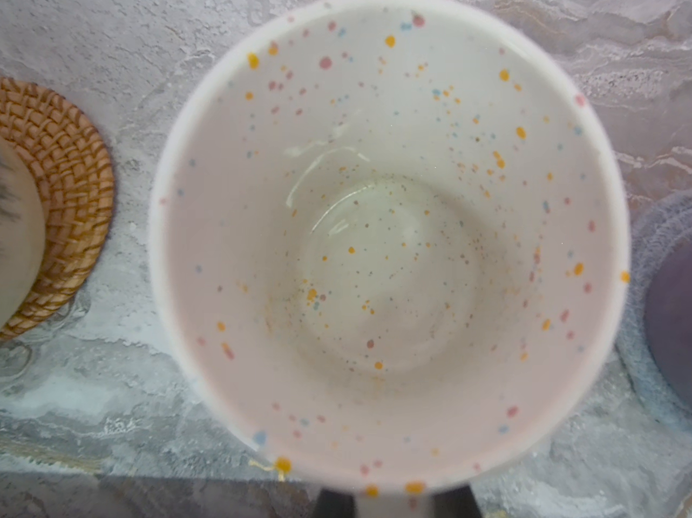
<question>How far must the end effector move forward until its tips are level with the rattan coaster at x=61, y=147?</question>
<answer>9.7 centimeters</answer>
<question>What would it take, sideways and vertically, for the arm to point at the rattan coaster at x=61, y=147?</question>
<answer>Left 14.8 centimeters, then up 5.5 centimeters</answer>
